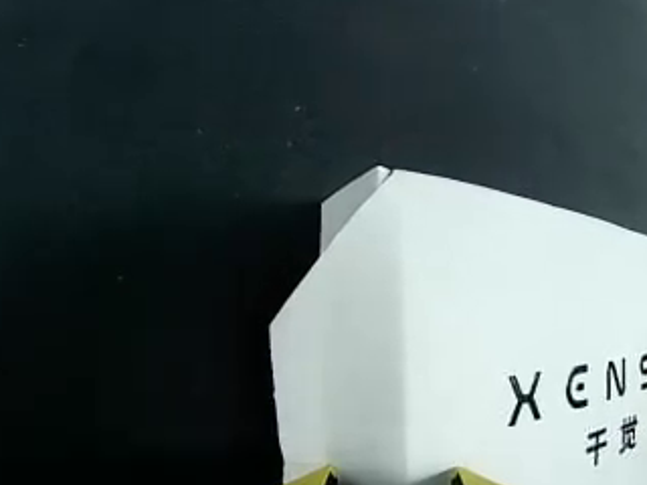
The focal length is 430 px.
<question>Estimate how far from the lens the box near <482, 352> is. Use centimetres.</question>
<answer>Roughly 11.1 centimetres</answer>
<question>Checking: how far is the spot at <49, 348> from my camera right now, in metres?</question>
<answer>Roughly 0.105 metres</answer>
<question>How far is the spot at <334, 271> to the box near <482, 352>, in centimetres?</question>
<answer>Roughly 4.7 centimetres</answer>
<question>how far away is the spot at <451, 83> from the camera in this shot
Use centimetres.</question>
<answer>Roughly 17.5 centimetres</answer>
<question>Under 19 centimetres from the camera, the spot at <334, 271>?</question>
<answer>Yes</answer>
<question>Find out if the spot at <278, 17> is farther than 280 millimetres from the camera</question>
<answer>No</answer>
